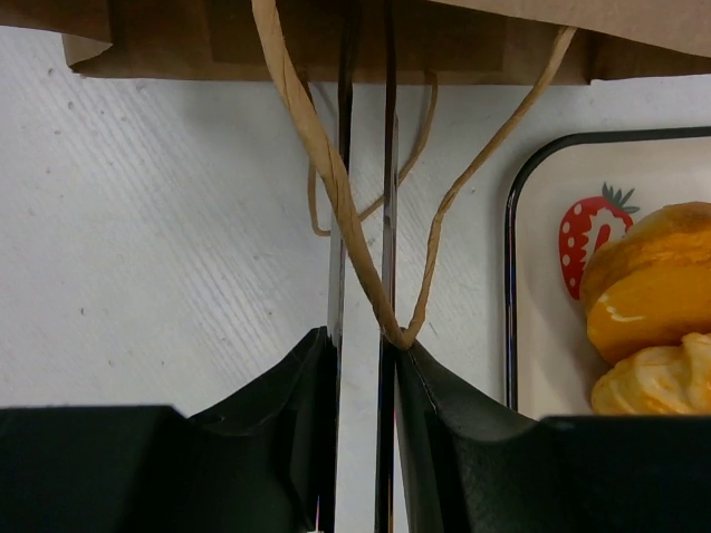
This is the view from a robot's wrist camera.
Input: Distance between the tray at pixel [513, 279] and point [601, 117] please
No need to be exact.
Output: 11 centimeters
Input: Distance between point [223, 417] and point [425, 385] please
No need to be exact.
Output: 4 centimeters
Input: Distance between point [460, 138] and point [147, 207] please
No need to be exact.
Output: 17 centimeters
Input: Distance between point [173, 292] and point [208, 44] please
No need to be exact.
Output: 13 centimeters
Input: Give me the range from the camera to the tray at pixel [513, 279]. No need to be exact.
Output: Somewhere near 24 centimeters.
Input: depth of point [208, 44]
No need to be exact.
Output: It's 22 centimeters away.
